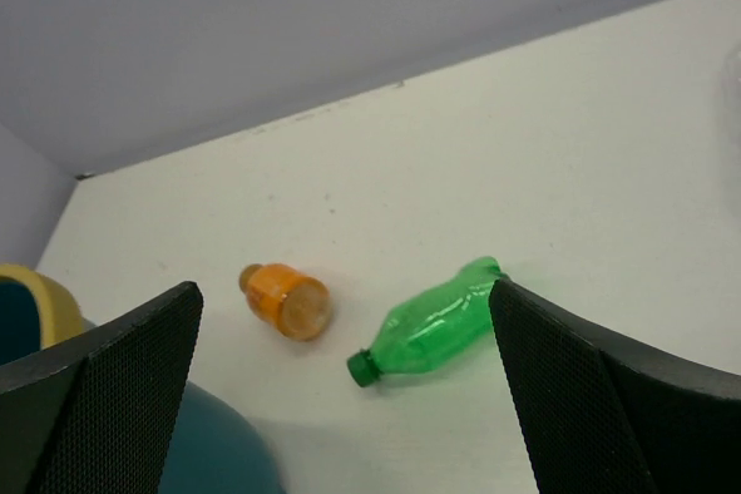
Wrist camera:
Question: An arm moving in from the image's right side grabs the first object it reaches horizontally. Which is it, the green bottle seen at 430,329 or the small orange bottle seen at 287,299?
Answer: the green bottle

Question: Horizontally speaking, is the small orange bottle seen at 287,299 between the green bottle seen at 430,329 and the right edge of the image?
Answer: no

